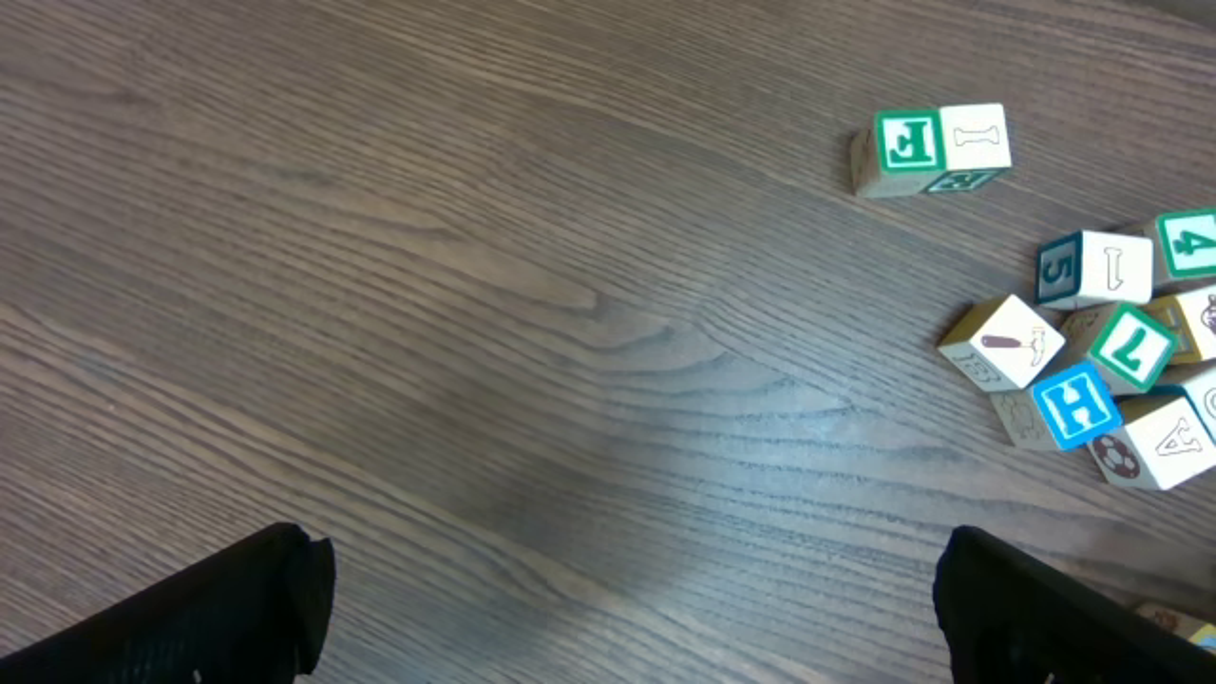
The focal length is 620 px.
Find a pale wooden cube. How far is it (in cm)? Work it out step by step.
Location: (1002, 342)
Endpoints: (971, 377), (1032, 310)
Apparent size = sqrt((1032 - 971)**2 + (377 - 310)**2) = 91 px
Real size ~ 3.8 cm
Depth = focal length * real size / apparent size = 620 * 3.8 / 91 = 25.9 cm
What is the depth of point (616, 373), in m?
0.295
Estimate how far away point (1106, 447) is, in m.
0.274
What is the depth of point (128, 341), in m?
0.300
